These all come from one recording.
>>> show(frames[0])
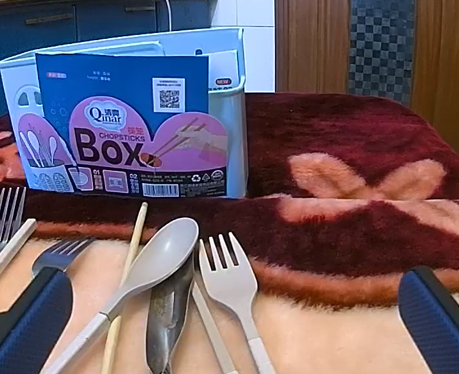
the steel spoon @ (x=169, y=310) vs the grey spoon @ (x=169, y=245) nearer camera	The steel spoon
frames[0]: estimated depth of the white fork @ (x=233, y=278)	198 mm
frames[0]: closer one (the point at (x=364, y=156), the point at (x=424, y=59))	The point at (x=364, y=156)
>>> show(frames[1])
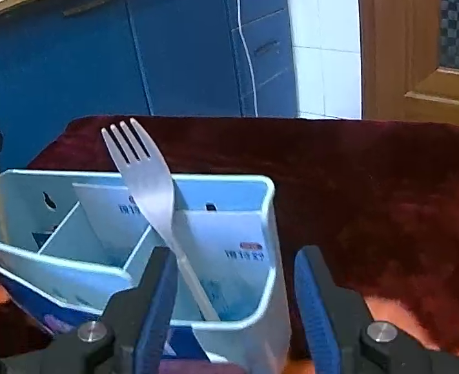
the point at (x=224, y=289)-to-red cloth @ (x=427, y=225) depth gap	51 mm
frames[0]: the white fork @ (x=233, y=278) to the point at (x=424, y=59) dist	1407 mm
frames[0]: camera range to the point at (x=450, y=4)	1163 mm
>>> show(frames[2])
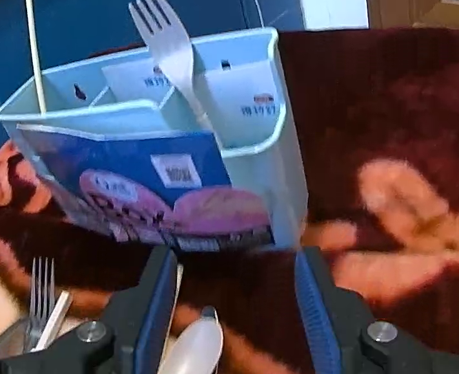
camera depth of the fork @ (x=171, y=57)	222 mm
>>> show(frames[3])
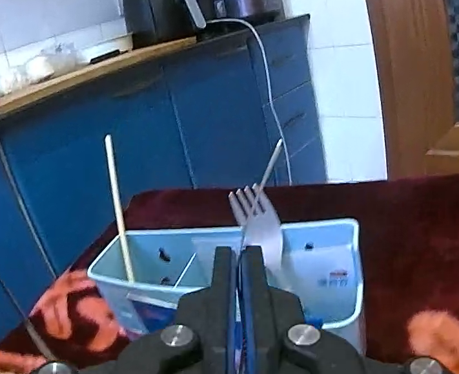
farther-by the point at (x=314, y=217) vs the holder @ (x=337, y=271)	213 mm
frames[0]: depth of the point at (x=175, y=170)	270 mm
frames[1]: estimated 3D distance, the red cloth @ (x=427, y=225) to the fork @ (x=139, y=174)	227 mm
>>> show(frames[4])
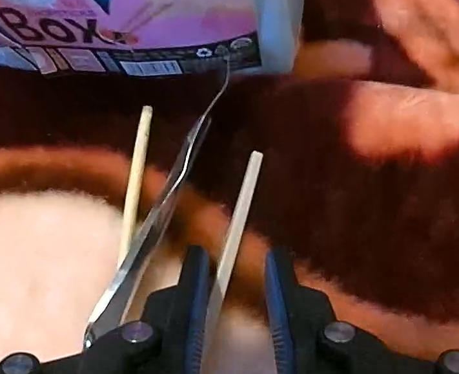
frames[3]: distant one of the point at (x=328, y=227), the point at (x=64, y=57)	The point at (x=64, y=57)
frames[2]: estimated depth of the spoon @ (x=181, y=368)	184 mm
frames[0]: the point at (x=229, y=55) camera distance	295 mm
